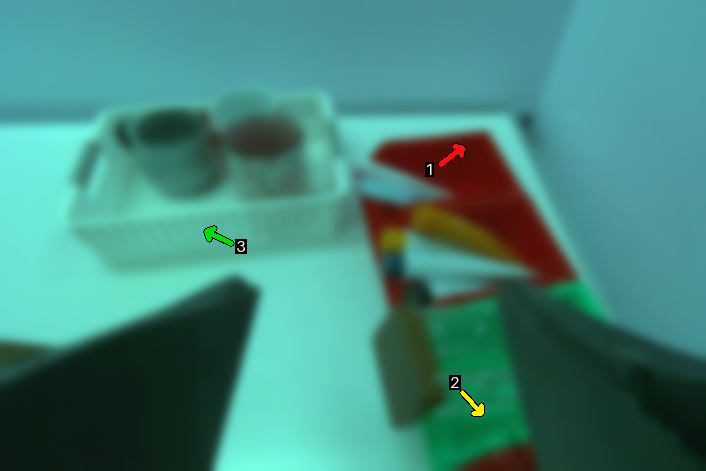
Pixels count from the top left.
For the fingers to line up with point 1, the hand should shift 11 cm right.
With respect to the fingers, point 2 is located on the right.
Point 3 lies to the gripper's left.
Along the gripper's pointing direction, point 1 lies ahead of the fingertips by 36 cm.
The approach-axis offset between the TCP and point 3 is 22 cm.
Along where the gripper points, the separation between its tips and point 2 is 4 cm.
